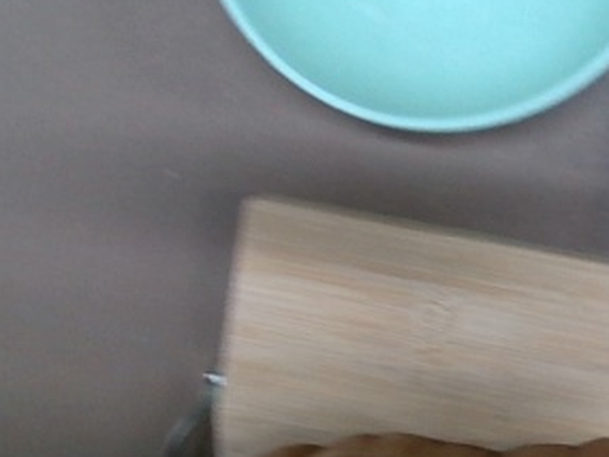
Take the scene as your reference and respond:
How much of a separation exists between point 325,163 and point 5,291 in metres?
0.13

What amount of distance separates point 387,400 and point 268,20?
0.13m

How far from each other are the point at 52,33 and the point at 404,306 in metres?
0.15

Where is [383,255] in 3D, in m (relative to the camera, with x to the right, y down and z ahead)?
(0.026, 0.009, 0.272)

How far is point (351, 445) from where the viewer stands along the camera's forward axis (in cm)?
27.7

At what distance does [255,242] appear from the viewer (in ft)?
0.93

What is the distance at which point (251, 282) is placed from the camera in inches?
11.22

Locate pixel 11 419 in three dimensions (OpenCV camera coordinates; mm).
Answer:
(-108, 72, 330)

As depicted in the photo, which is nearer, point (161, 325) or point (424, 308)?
point (424, 308)

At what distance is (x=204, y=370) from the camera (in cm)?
30.7

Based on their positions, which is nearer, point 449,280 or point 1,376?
point 449,280

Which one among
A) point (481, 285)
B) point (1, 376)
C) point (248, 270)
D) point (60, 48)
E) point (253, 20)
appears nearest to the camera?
point (253, 20)

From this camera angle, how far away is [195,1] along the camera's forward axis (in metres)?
0.29

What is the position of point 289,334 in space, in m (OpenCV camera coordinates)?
(-0.004, 0.036, 0.285)

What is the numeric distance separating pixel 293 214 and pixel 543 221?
8.3 cm

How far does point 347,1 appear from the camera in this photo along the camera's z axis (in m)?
0.25

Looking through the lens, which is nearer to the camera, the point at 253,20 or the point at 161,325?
the point at 253,20

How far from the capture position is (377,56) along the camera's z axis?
0.809ft

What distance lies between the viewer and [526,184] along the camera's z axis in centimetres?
26.6

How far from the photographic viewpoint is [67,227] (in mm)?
313

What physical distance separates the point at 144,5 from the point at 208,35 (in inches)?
0.97

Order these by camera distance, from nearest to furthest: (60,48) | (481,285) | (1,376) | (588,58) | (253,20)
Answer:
1. (588,58)
2. (253,20)
3. (481,285)
4. (60,48)
5. (1,376)

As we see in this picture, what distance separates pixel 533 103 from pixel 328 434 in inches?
5.47
